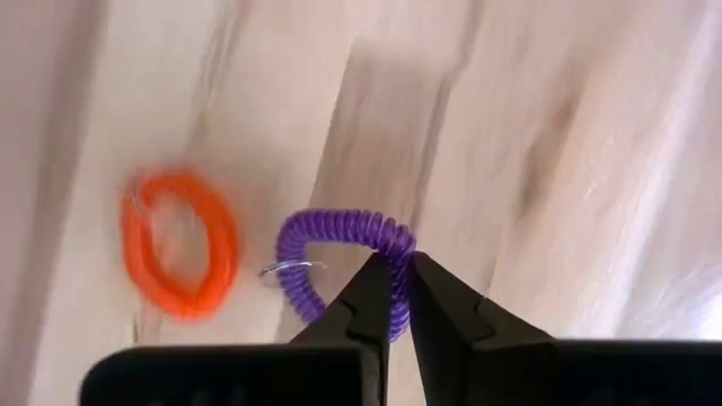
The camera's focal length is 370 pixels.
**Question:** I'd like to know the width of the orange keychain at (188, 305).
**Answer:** 4.0 centimeters

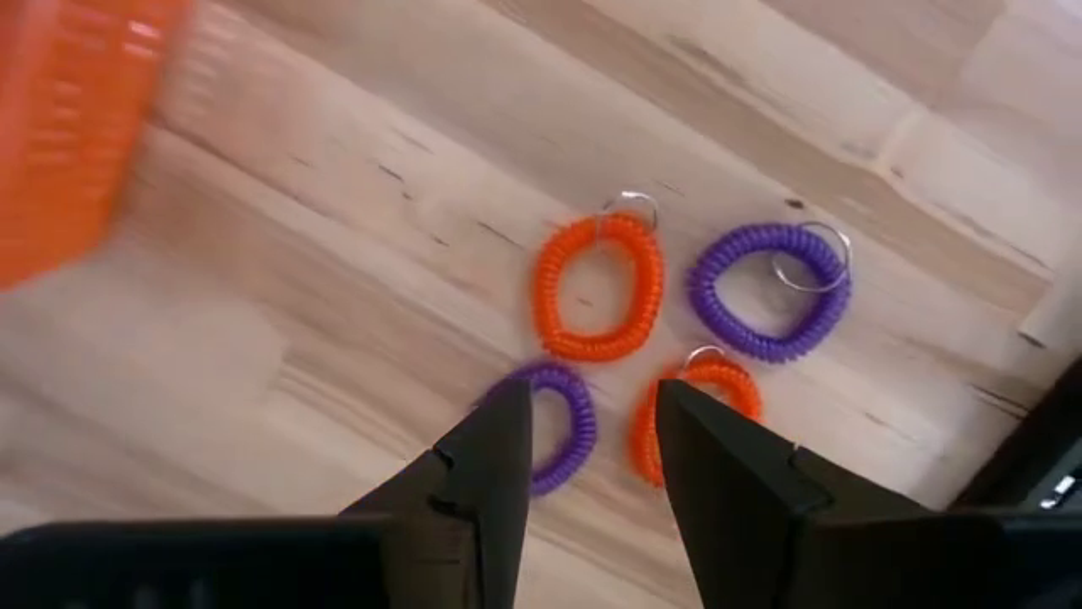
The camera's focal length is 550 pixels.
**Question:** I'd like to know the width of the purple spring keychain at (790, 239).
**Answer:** 5.7 centimeters

